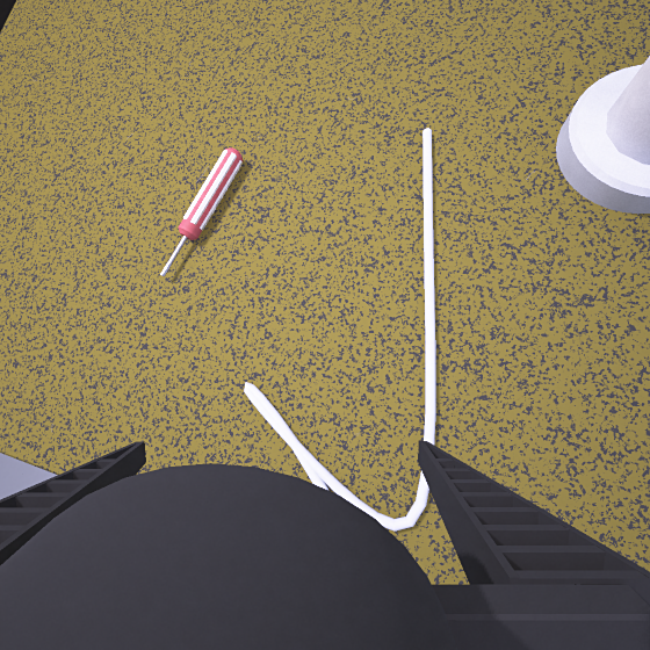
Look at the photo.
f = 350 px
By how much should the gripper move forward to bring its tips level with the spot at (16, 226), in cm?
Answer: Approx. 19.9 cm.
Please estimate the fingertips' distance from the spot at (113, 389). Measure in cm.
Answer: 19.0 cm.
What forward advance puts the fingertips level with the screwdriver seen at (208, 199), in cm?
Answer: It's 15.4 cm.
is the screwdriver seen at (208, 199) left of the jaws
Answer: yes
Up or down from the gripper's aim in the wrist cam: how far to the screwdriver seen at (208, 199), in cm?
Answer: Approximately 11.2 cm up.
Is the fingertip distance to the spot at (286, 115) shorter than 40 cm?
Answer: yes
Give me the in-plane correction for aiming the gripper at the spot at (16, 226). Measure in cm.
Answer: Shift 25.1 cm left and 9.9 cm up.
